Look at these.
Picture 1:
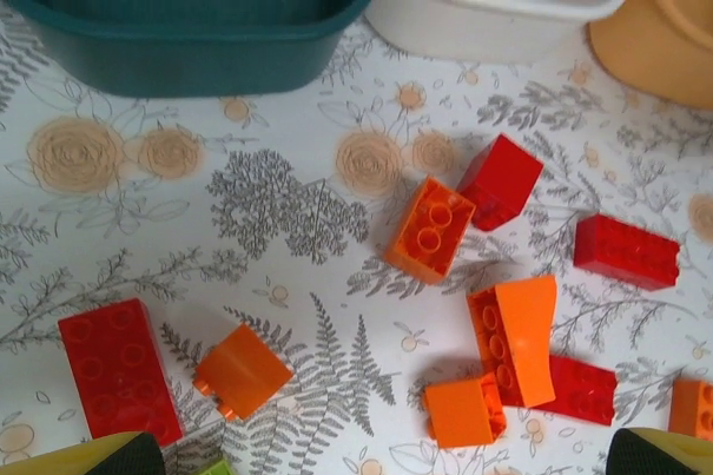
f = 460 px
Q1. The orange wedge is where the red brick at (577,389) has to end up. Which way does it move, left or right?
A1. Left

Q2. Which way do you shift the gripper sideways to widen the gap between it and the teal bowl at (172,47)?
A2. Right

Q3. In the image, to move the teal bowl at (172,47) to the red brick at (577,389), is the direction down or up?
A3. Down

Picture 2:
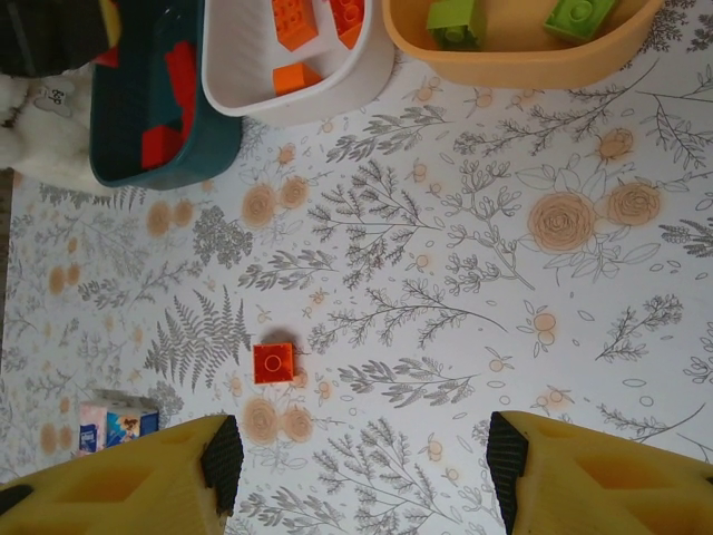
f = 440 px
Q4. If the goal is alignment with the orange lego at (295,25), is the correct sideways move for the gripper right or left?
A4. Left

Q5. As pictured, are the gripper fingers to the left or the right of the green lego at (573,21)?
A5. Left

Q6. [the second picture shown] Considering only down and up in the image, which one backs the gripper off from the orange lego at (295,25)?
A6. Down

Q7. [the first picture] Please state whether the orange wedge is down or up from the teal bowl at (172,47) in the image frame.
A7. Down

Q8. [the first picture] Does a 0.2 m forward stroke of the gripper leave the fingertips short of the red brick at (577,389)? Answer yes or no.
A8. No

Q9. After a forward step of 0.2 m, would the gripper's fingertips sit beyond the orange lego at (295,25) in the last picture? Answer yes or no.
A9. No

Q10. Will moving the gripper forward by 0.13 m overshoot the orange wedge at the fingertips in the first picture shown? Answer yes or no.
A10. Yes

